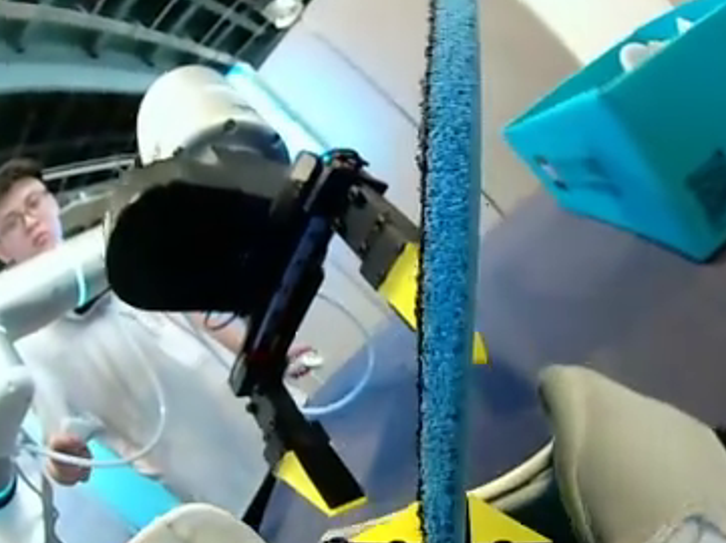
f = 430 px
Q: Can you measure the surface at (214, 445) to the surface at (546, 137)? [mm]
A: 801 millimetres
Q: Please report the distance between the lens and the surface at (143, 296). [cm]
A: 17.6 centimetres
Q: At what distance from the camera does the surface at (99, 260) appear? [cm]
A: 56.9 centimetres
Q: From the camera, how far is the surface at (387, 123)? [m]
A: 1.809 metres
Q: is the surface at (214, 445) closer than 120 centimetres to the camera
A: Yes
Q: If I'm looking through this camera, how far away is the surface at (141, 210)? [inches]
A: 6.2 inches
